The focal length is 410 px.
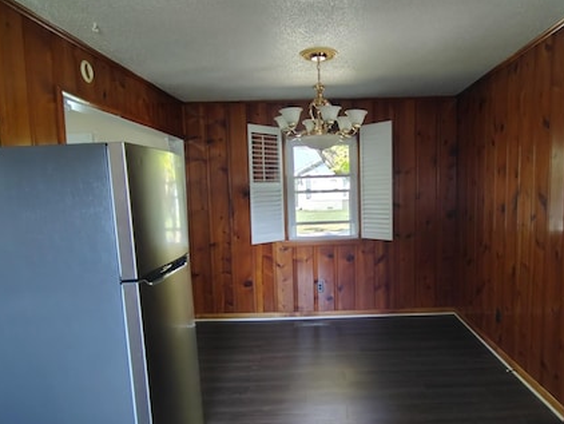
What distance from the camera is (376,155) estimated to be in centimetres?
452

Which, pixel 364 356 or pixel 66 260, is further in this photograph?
pixel 364 356

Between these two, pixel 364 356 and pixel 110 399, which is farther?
pixel 364 356

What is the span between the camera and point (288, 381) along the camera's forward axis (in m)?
3.10

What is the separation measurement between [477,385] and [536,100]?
209 centimetres

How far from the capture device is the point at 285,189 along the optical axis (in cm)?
480

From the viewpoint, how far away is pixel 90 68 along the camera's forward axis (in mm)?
3034

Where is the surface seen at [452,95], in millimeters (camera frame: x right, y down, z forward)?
(1883, -1273, 4412)

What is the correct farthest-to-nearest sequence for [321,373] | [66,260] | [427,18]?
[321,373] > [427,18] > [66,260]

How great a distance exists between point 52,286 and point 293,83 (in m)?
2.77

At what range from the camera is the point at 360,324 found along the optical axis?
4355 millimetres

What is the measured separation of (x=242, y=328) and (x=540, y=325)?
295cm

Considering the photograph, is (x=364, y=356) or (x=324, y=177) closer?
(x=364, y=356)

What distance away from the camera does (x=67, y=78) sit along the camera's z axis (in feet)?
9.12

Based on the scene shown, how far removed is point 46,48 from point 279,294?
3.15 m

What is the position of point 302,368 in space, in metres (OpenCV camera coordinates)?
(0.18, 1.30, 3.31)

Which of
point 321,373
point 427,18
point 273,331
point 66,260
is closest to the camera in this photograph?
point 66,260

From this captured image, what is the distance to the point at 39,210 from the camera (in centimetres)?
177

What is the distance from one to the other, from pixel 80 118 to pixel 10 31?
0.82 metres

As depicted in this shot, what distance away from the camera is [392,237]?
4.47 meters

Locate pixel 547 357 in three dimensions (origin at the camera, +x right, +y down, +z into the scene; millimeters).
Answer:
(1795, 986, 2510)

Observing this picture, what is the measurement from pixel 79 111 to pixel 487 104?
3284 millimetres

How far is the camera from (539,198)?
8.74 ft
